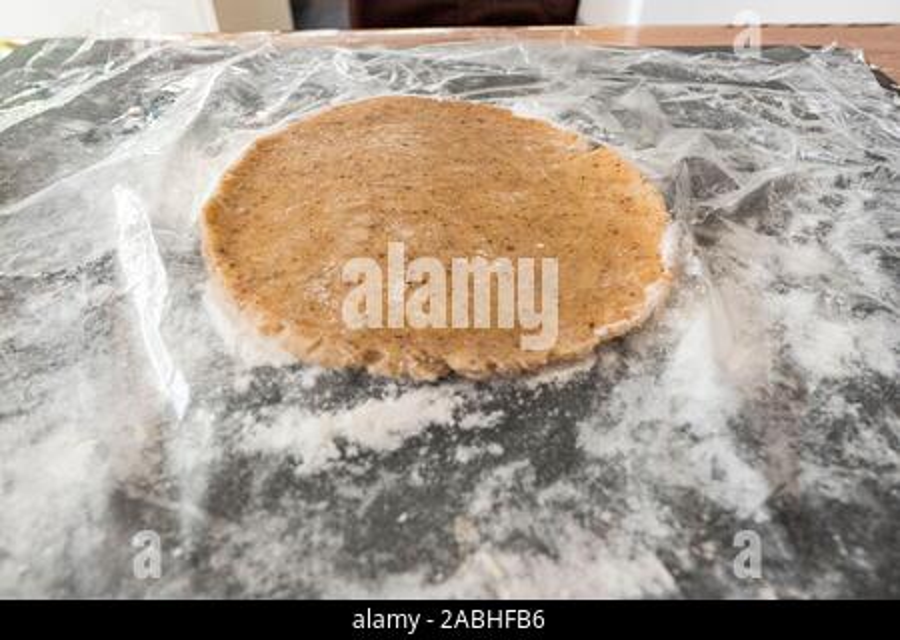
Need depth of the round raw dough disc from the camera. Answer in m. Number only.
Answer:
0.620
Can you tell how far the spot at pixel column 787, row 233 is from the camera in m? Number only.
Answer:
0.636
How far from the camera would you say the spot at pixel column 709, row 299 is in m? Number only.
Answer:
0.583
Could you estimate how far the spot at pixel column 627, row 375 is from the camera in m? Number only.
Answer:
0.547
